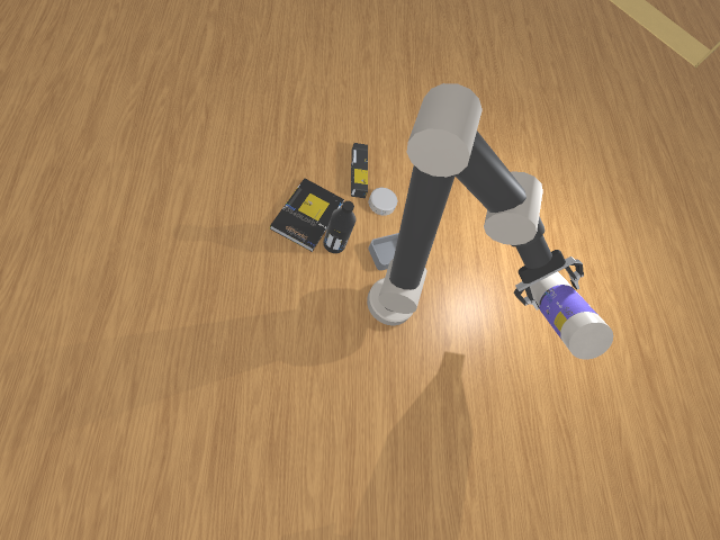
Question: Estimate the distance between the camera and the box at pixel (359, 170). No need to be exact.
Answer: 1.5 m

Question: is the point at (375, 267) closer than 0.6 m to the camera
Return a boolean.
Answer: false

Question: Range to the point at (217, 271)? No need to be exact.
Answer: 1.3 m

Question: What's the distance to the book at pixel (306, 214) from the camera position? No need to be exact.
Answer: 1.4 m

Question: Would you say the bottle at pixel (340, 228) sits under 2 m away from the camera? Return a boolean.
Answer: true

Question: How far back from the lens is the can at pixel (383, 201)? No need to be exact.
Answer: 1.5 m

Question: Judge whether the point at (398, 111) lies more than 0.9 m away from the camera. Return a boolean.
Answer: true

